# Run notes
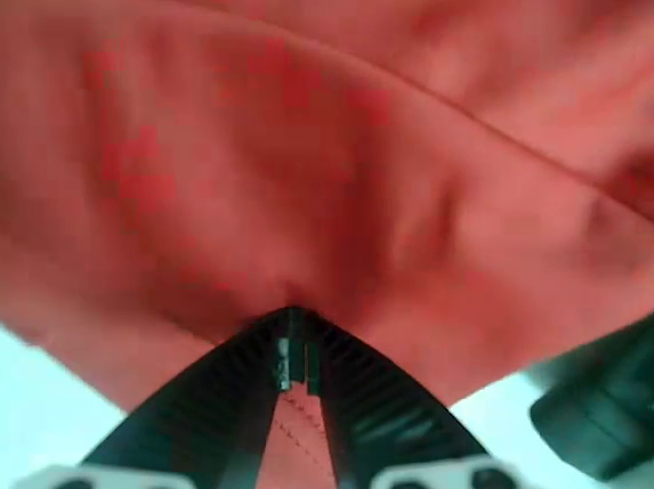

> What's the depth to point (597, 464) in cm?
11.7 cm
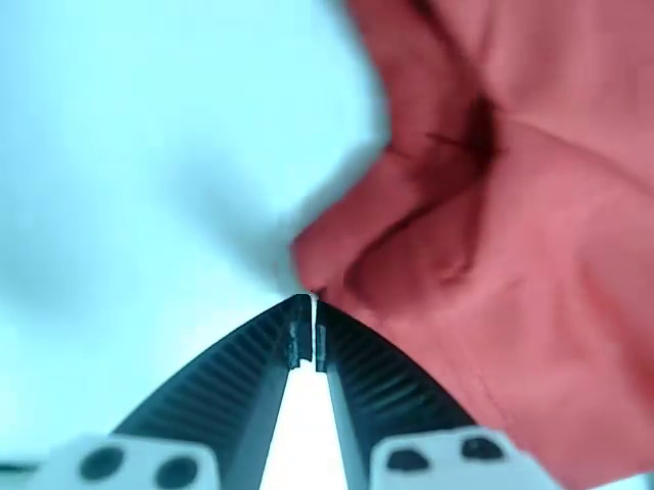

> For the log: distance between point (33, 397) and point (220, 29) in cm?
12.2 cm
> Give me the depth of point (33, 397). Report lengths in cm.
14.0 cm
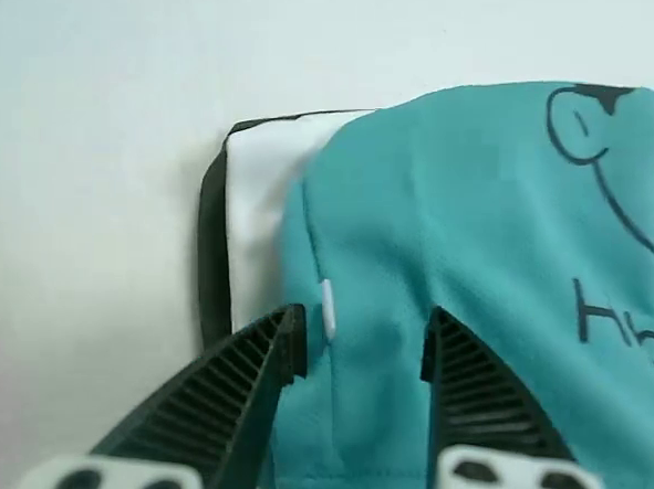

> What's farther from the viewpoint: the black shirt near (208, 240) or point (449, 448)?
The black shirt near (208, 240)
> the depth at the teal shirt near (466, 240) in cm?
14.0 cm
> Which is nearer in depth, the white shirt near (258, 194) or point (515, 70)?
The white shirt near (258, 194)
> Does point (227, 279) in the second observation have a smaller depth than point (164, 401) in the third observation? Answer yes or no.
No
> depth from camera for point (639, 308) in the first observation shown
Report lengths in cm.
11.0 cm
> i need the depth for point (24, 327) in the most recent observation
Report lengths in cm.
19.6 cm
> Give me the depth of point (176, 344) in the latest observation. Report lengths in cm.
19.8 cm
